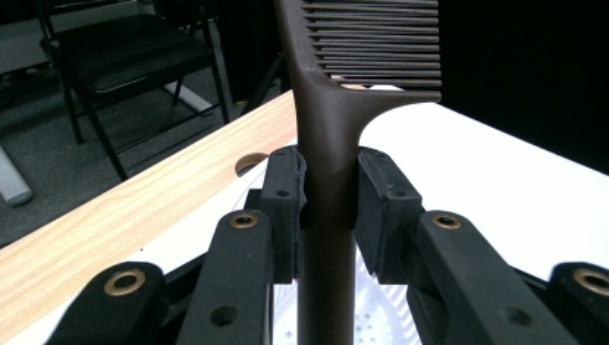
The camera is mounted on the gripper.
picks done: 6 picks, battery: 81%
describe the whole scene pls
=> A black two-jaw gripper is holding a dark brown comb upright by its handle, with the teeth at the top. Below it is a table with a light wood-grain edge and a white surface, plus a clear or whitish slotted item behind the jaws. A black folding chair stands on dark carpet in the background at left.
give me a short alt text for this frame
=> Gripper holding a dark comb over a table
What is the range offset of the surface at (175, 118) behind the surface at (490, 259) (centimetres)?
=> around 138.2 cm
I need to know which of the surface at (351, 247) and the surface at (156, 74) is farther from the camera.
=> the surface at (156, 74)
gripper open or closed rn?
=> Closed on an object
what is distance of the surface at (90, 47) to the camera
Answer in centimetres.
=> around 96.5 cm
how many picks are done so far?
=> 6 picks
